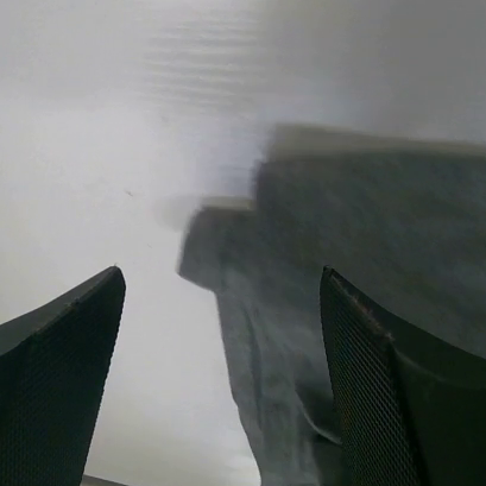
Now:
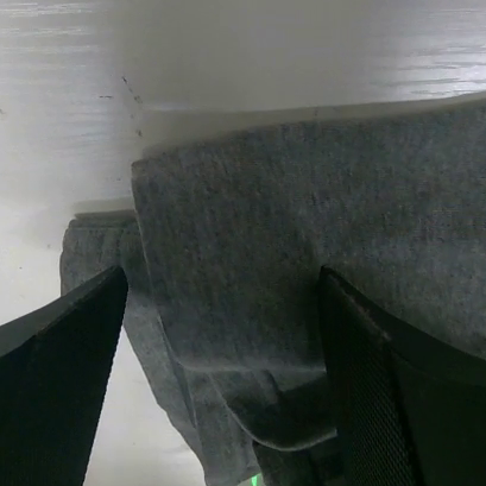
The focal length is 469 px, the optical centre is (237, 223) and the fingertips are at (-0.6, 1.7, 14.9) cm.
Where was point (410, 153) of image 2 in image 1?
out of view
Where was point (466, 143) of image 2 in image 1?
out of view
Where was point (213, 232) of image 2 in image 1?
[314, 232]
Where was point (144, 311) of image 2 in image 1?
[236, 300]
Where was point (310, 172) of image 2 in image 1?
[405, 195]
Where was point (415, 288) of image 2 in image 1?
out of view
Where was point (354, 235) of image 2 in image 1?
[442, 258]
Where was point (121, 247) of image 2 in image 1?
[232, 238]
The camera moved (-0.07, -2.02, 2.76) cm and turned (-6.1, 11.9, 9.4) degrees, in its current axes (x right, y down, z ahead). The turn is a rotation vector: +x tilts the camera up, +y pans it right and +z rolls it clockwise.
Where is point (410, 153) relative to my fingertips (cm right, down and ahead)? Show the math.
Match in image 1: out of view, so can't triangulate
Depth by eye ≈ 14.1 cm
Right of the camera = (x − centre x) × depth ÷ focal length = (410 − 237) × 14.1 ÷ 469 = 5.2 cm
Down from the camera = (y − centre y) × depth ÷ focal length = (153 − 223) × 14.1 ÷ 469 = -2.1 cm
From the fingertips = (right, down, depth) − fingertips = (5.2, -2.1, 14.1) − (-0.6, 1.7, 14.9) = (5.8, -3.8, -0.8) cm
Between the fingers? no
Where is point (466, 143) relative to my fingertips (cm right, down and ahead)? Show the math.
Match in image 1: out of view, so can't triangulate
Depth by eye ≈ 14.1 cm
Right of the camera = (x − centre x) × depth ÷ focal length = (466 − 237) × 14.1 ÷ 469 = 6.9 cm
Down from the camera = (y − centre y) × depth ÷ focal length = (143 − 223) × 14.1 ÷ 469 = -2.4 cm
From the fingertips = (right, down, depth) − fingertips = (6.9, -2.4, 14.1) − (-0.6, 1.7, 14.9) = (7.5, -4.1, -0.8) cm
Between the fingers? no
